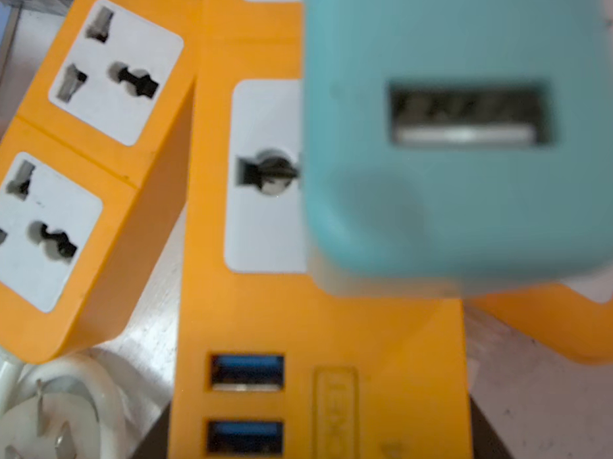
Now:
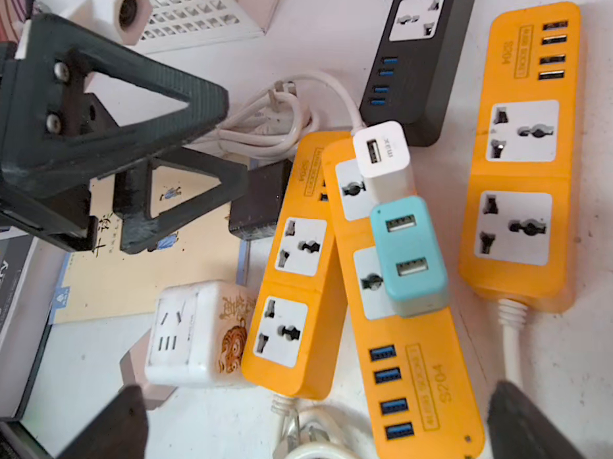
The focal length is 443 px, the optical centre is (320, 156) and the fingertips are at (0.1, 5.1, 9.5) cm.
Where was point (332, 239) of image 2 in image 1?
[191, 71]
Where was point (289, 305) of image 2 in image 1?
[64, 186]
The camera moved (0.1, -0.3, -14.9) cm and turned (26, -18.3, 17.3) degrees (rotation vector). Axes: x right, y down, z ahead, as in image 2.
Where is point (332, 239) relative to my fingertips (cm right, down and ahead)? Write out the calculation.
Same point in image 1: (191, 71)
Lens distortion: small, but non-square pixels can throw off triangulation
Depth ≈ 27.9 cm
Right of the camera ≈ 0.7 cm
Down from the camera ≈ 4.8 cm
From the fingertips = (right, down, depth) − fingertips = (0.7, 4.8, 27.9) − (0.1, 5.1, 9.5) = (0.6, -0.3, 18.4) cm
Between the fingers? no
